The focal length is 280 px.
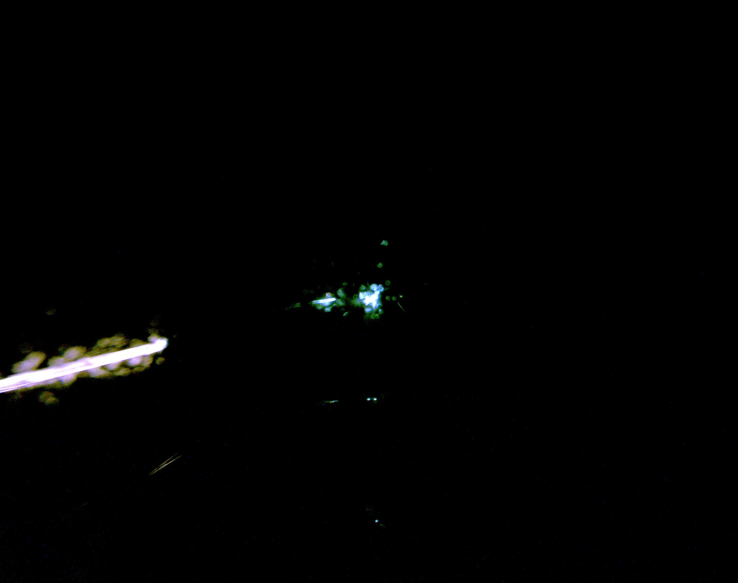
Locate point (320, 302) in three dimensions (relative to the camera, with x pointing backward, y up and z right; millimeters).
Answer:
(-33566, -1485, -6556)

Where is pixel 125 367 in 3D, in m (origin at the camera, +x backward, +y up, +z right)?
(-4.17, -1.16, -3.76)

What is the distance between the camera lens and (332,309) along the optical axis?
3380cm

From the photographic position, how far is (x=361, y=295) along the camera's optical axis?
61.8 meters

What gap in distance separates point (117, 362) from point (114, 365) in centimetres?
6

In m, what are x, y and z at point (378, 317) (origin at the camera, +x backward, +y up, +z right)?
(-15.89, -1.59, 0.26)

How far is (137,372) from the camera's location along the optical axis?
14.0 ft

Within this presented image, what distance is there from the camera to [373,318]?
51.3 feet

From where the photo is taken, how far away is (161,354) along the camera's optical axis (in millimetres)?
4335

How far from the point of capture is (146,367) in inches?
166

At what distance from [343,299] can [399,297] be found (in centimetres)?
1193

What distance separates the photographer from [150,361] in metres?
4.25

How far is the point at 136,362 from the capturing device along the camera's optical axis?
4.22m

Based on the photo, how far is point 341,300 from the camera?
112ft
